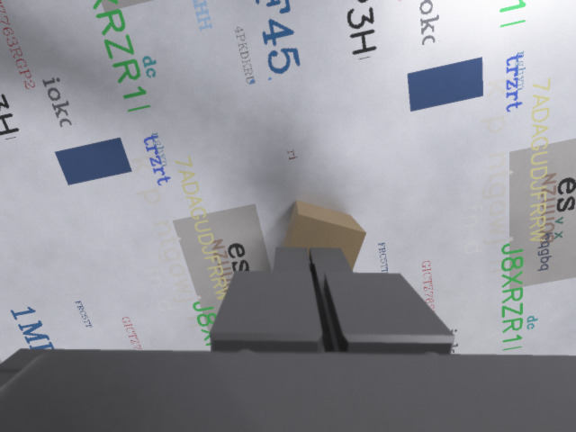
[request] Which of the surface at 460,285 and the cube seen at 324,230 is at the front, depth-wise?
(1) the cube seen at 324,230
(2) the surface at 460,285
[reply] 1
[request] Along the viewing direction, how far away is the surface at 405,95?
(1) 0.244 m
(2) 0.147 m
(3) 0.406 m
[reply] 2
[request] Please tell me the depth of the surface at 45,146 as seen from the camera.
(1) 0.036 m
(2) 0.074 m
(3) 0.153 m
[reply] 3
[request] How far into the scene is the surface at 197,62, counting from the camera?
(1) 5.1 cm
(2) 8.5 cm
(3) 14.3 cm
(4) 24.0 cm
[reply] 3
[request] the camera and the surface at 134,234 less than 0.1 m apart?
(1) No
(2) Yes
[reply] 1
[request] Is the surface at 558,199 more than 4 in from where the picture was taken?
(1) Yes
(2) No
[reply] 1
